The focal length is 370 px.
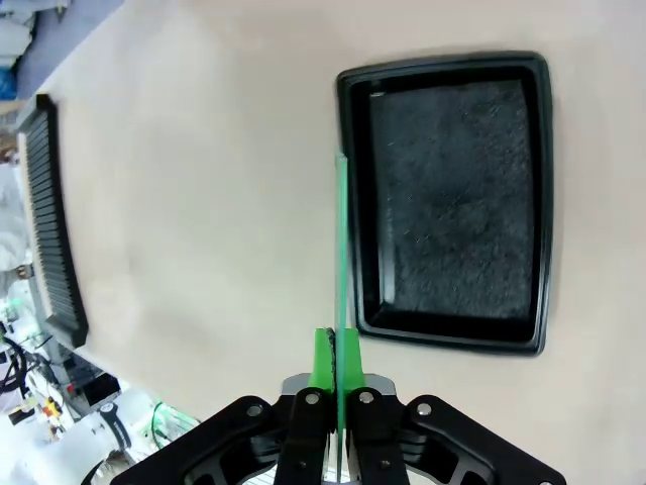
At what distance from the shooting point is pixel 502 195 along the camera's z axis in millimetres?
216

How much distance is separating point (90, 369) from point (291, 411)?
2.141 metres

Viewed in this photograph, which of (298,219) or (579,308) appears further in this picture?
(298,219)

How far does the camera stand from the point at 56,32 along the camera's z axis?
2138 mm

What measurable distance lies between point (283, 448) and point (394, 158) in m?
0.208

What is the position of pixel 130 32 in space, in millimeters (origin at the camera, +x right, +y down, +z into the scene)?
(-256, -286, 371)

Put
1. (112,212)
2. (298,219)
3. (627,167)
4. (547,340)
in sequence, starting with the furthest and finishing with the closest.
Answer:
(112,212), (298,219), (547,340), (627,167)

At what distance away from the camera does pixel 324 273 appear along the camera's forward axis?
1.013 ft

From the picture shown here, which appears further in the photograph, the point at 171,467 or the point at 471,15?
the point at 471,15

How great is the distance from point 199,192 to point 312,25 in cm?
20.0

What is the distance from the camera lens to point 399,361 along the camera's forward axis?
0.293m

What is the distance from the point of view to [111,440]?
698 millimetres

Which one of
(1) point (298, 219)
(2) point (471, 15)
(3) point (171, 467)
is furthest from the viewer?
(1) point (298, 219)

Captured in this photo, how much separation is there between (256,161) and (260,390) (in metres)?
0.247

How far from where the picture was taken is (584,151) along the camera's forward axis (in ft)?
0.632

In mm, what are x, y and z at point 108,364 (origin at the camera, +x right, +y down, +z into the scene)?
(-415, 219, 590)

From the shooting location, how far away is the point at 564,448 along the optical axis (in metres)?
0.231

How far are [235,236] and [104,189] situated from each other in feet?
0.879

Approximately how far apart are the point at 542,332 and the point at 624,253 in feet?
0.275

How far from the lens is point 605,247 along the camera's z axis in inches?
7.81

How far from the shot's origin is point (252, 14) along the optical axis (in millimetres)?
285

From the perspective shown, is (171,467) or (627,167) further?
(627,167)

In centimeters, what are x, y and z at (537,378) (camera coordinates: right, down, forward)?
(16.5, 9.9, 23.7)
